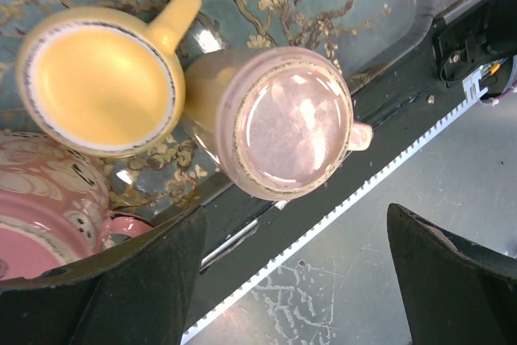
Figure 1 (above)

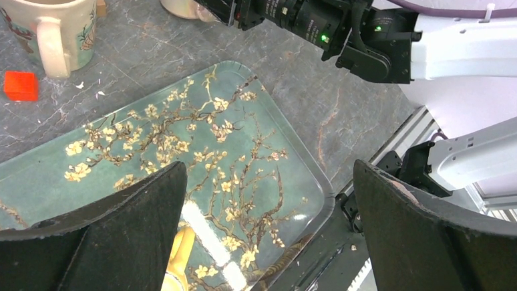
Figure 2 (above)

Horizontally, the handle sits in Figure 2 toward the left.
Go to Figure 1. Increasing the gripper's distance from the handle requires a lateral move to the left.
